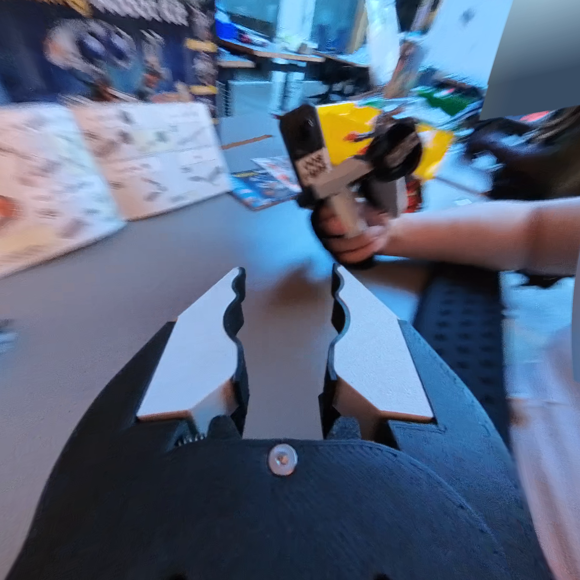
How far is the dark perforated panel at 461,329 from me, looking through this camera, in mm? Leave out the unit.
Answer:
272
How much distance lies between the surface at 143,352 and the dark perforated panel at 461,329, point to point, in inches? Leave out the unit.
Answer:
12.1
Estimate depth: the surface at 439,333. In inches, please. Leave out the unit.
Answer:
10.4
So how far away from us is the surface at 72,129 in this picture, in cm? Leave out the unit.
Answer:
25.8
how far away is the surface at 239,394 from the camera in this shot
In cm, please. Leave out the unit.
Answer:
7.5
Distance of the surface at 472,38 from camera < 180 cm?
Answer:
no
